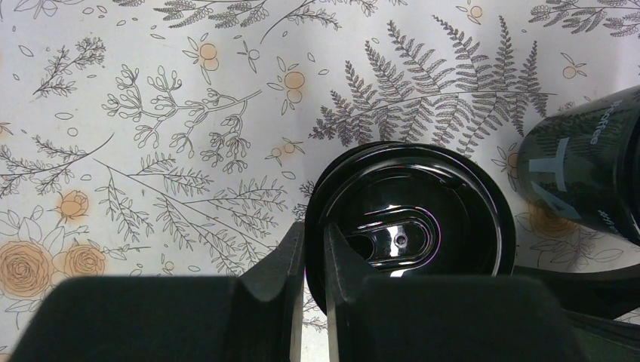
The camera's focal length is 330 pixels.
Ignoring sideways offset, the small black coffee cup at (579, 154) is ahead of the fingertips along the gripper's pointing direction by 2.5 centimetres.
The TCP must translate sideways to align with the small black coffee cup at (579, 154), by 12.2 centimetres to the right.
